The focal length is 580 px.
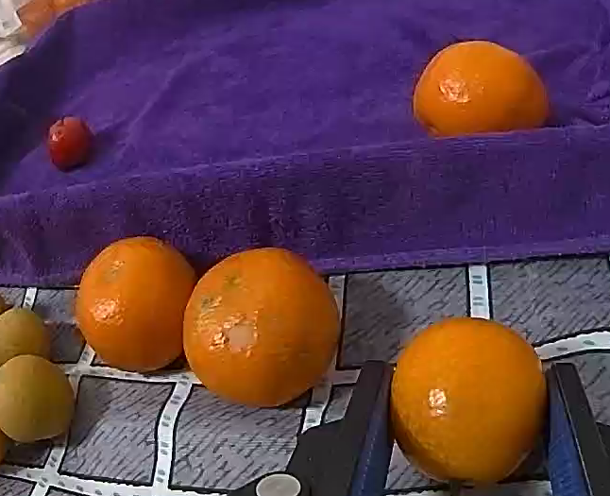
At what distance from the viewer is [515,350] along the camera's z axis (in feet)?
0.332

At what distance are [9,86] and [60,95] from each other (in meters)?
0.035

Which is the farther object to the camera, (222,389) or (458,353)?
(222,389)

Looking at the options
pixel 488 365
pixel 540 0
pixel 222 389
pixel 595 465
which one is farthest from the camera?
pixel 540 0

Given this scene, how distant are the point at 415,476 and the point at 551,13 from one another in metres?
0.222

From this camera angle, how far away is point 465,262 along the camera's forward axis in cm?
16.2

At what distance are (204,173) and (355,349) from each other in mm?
66

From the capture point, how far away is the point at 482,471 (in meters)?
0.097

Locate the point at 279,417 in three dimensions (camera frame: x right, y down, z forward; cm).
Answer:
(-0.8, 4.4, 14.8)

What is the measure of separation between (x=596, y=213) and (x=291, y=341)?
0.290 ft

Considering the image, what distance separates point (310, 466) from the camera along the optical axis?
88mm

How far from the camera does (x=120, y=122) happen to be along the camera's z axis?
279mm

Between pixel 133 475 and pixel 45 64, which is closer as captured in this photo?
pixel 133 475

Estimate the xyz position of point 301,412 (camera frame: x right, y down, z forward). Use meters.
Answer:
(-0.002, 0.042, 0.146)

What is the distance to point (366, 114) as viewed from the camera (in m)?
0.225

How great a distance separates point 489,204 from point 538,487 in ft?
0.251

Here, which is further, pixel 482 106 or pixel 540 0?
pixel 540 0

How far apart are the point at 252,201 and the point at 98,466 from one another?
0.292ft

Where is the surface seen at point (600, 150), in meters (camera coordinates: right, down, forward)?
(0.076, -0.026, 0.136)

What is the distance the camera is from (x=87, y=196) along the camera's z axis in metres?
0.181

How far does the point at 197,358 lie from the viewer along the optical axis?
143mm

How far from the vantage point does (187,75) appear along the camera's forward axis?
29.4 cm

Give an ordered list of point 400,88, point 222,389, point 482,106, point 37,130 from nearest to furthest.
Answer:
point 222,389
point 482,106
point 400,88
point 37,130
